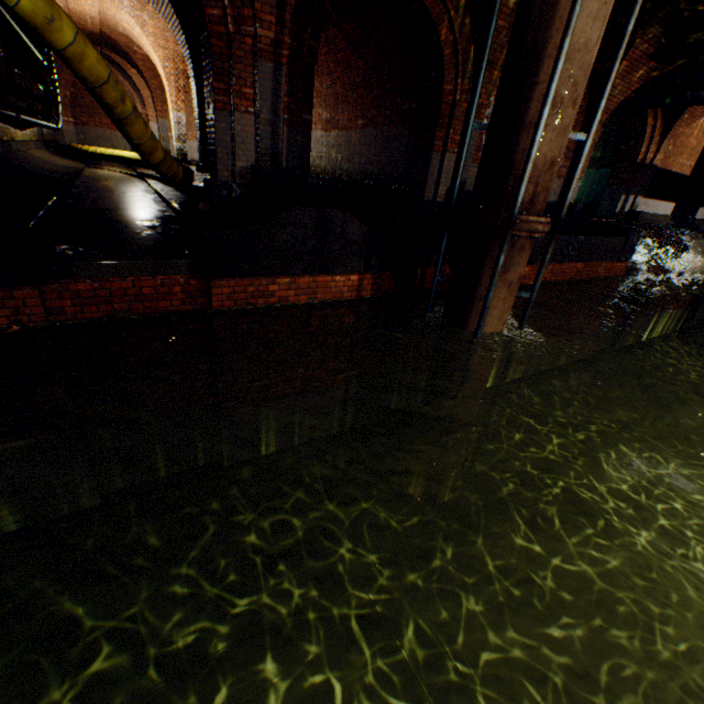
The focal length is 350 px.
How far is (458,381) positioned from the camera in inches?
233

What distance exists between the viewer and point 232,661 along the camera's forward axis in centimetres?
471

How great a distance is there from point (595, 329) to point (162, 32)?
1780cm

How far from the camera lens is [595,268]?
10.4m

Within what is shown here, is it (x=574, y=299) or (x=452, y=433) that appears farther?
(x=574, y=299)

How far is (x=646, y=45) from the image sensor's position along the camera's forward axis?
8758 mm

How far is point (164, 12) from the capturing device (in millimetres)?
8992

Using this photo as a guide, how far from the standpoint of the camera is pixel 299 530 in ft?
20.5

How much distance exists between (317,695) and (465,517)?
396 centimetres

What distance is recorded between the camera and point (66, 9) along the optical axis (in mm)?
11961

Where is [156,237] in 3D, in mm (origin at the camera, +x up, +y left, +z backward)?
(1642, 2789, -5027)

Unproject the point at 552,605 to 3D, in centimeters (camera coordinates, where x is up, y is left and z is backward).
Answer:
(-433, -343, -601)

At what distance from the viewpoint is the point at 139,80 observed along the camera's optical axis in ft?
62.4

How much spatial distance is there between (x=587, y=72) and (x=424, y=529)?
7288 mm

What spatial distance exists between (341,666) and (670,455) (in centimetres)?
1038

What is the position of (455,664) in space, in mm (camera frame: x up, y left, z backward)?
(-4452, -1479, -5008)

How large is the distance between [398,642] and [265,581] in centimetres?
217

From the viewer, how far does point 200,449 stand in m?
6.27

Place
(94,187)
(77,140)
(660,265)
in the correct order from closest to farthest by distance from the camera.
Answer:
(94,187) → (660,265) → (77,140)

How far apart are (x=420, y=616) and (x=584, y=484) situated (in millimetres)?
5556

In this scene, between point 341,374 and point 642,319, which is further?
point 642,319

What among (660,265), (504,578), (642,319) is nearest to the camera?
(504,578)
